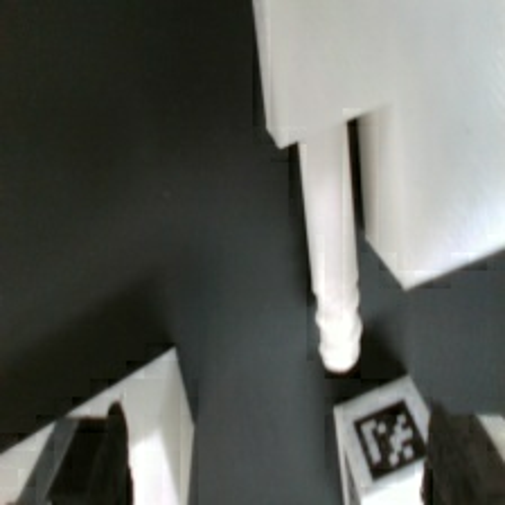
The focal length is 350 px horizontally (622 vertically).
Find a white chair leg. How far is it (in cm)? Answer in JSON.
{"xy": [328, 185], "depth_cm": 10.6}
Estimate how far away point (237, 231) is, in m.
0.128
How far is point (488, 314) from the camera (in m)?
0.142
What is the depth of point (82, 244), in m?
0.124
